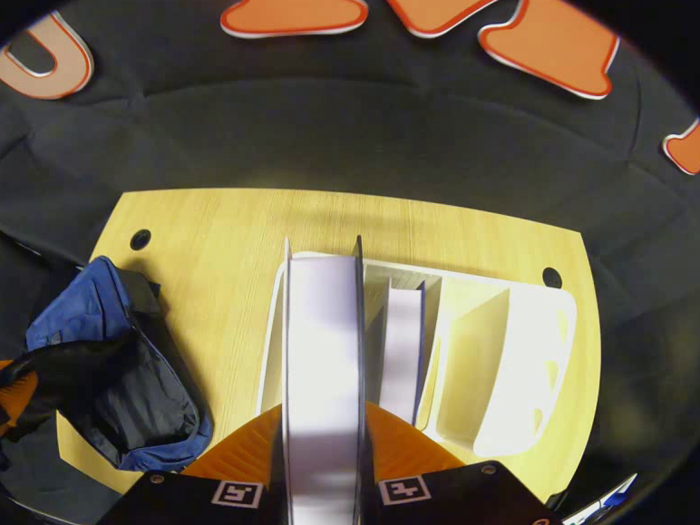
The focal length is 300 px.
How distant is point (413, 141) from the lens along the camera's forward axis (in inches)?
15.41

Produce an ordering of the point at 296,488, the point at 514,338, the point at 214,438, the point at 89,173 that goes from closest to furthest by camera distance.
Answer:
the point at 296,488 → the point at 514,338 → the point at 214,438 → the point at 89,173

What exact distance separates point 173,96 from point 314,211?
1.148 ft

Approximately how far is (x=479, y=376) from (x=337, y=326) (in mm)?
273

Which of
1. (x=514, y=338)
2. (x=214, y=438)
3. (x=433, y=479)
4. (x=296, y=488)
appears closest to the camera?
(x=433, y=479)

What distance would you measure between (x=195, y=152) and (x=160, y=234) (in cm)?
22.9

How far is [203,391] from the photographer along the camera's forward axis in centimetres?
39.3

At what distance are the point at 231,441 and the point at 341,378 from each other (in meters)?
0.06

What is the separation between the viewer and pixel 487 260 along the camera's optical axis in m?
0.51

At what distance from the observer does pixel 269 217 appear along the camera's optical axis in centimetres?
54.4

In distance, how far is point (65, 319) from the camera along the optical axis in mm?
315

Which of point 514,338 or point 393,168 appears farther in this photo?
point 393,168

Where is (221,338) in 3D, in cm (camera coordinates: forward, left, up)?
(44.0, 21.5, -14.5)

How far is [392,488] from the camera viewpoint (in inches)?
2.34

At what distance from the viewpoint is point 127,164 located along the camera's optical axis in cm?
43.9

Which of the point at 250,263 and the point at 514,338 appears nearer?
the point at 514,338

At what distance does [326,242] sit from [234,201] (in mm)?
226

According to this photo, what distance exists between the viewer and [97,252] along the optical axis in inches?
19.94

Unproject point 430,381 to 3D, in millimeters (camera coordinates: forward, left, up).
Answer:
(409, -132, -206)

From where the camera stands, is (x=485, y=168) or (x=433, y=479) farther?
(x=485, y=168)

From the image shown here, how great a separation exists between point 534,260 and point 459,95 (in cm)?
40.4

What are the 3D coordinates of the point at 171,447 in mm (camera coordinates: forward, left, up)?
(267, 240, -290)

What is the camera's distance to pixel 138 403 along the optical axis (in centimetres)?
32.3
